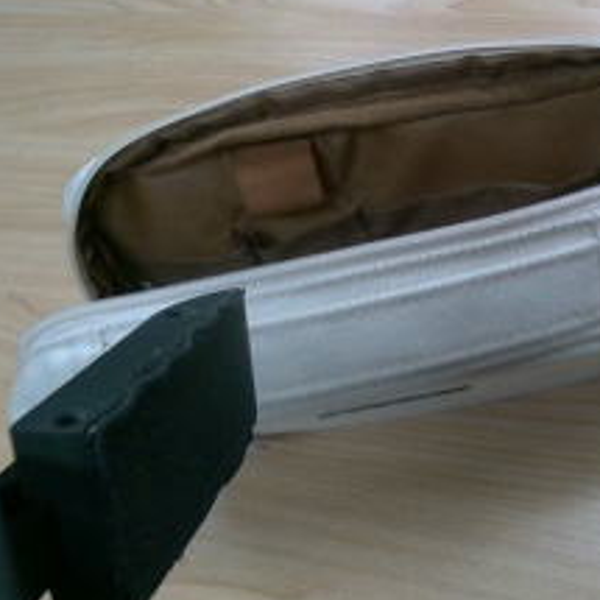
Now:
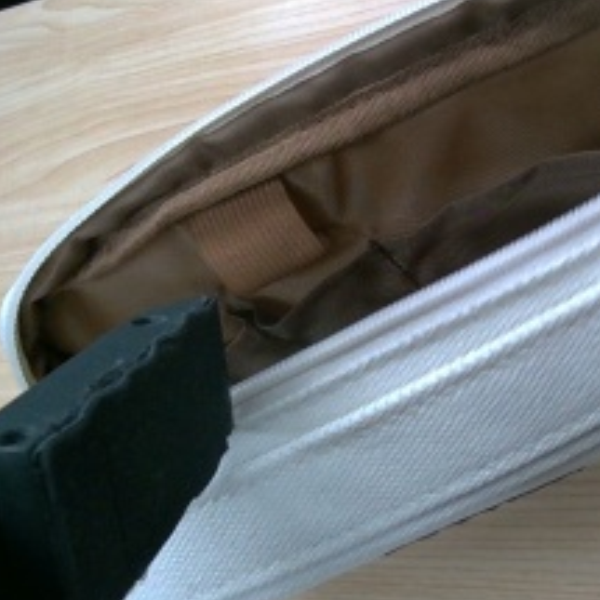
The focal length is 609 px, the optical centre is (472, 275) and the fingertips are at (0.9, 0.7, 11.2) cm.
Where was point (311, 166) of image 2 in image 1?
[333, 136]
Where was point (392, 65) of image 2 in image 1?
[408, 84]
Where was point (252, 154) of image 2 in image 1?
[297, 115]
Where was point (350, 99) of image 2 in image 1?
[374, 98]
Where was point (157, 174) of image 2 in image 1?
[229, 109]
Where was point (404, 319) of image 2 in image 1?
[379, 253]
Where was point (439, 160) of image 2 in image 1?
[422, 161]
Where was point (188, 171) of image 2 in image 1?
[249, 114]
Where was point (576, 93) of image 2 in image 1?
[524, 138]
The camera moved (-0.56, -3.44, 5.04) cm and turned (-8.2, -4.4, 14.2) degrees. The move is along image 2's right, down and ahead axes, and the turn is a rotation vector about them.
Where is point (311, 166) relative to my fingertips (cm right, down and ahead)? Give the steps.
In image 1: (333, 136)
Lens distortion: small
Corrected for the turn = (333, 136) rotated by (8.2, 4.4, -14.2) degrees = (335, 79)
Parallax in y = 79 − 166 = -87 px
Pixels from centre = 79 − 275 = -196 px
Depth = (focal length × move down − pixels from centre × move ahead) / parallax = (609 × (-3.44) − (-196) × 5.04) / (-87) = (-2094.96 − (-987.84)) / (-87) = -1107.12 / (-87) = 12.7 cm
Right of the camera = (x − centre x) × depth / focal length = (311 − 472) × 12.7 / 609 = -3.4 cm
Down from the camera = (y − centre y) × depth / focal length = (166 − 275) × 12.7 / 609 = -2.3 cm
From the fingertips = (right, down, depth) − fingertips = (-3.4, -2.3, 12.7) − (0.9, 0.7, 11.2) = (-4.3, -3.0, 1.5) cm
Would closing now pinch that exact spot? no
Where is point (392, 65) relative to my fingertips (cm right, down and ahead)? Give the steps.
In image 1: (408, 84)
Lens distortion: small
Corrected for the turn = (408, 84) rotated by (8.2, 4.4, -14.2) degrees = (394, 3)
Parallax in y = 3 − 65 = -62 px
Pixels from centre = 3 − 275 = -272 px
Depth = (focal length × move down − pixels from centre × move ahead) / parallax = (609 × (-3.44) − (-272) × 5.04) / (-62) = (-2094.96 − (-1370.88)) / (-62) = -724.08 / (-62) = 11.7 cm
Right of the camera = (x − centre x) × depth / focal length = (392 − 472) × 11.7 / 609 = -1.5 cm
Down from the camera = (y − centre y) × depth / focal length = (65 − 275) × 11.7 / 609 = -4.0 cm
From the fingertips = (right, down, depth) − fingertips = (-1.5, -4.0, 11.7) − (0.9, 0.7, 11.2) = (-2.4, -4.7, 0.5) cm
Would closing now pinch that exact spot? no
